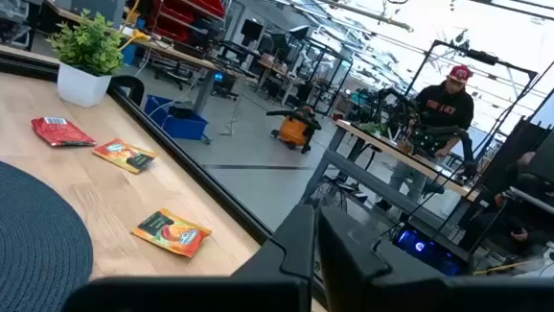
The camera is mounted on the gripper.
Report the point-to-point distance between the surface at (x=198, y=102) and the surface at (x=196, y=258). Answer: around 3060mm
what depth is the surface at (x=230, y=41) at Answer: around 4491mm
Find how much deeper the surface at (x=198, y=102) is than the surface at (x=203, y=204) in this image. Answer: around 2784mm
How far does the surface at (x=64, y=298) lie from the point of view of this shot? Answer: around 248mm
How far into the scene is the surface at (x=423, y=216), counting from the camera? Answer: around 2266mm
